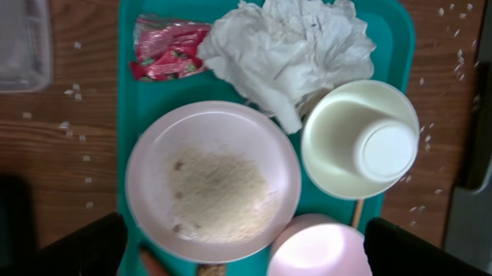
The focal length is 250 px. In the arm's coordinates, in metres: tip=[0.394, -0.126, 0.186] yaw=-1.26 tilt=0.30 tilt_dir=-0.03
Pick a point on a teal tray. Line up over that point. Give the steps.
Teal tray: pixel (147, 100)
Spot straight below the gripper: (229, 139)
Error right in the image: about -0.086 m
Error up in the image: about 0.042 m
Image right, in the arm's axes = (cos(yaw), sin(yaw)) = (cos(-1.26), sin(-1.26)) = (0.306, -0.952)
Image up, in the arm's axes = (-sin(yaw), cos(yaw)) = (0.952, 0.306)
Move = error right * image right + error up * image up = -0.086 * (0.306, -0.952) + 0.042 * (0.952, 0.306) = (0.014, 0.095) m
Target = tip + move = (0.394, -0.126) + (0.014, 0.095) = (0.408, -0.031) m
Distance to move = sqrt(0.014^2 + 0.095^2) = 0.096 m
Lined up already (within 0.02 m)? 0.096 >= 0.02, so no
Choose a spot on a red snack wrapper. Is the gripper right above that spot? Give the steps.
Red snack wrapper: pixel (167, 38)
Spot straight below the gripper: (229, 139)
Error right in the image: about -0.057 m
Error up in the image: about 0.099 m
Image right, in the arm's axes = (cos(yaw), sin(yaw)) = (cos(-1.26), sin(-1.26)) = (0.306, -0.952)
Image up, in the arm's axes = (-sin(yaw), cos(yaw)) = (0.952, 0.306)
Move = error right * image right + error up * image up = -0.057 * (0.306, -0.952) + 0.099 * (0.952, 0.306) = (0.077, 0.085) m
Target = tip + move = (0.394, -0.126) + (0.077, 0.085) = (0.471, -0.041) m
Distance to move = sqrt(0.077^2 + 0.085^2) = 0.115 m
Lined up (within 0.02 m)? 0.115 >= 0.02, so no
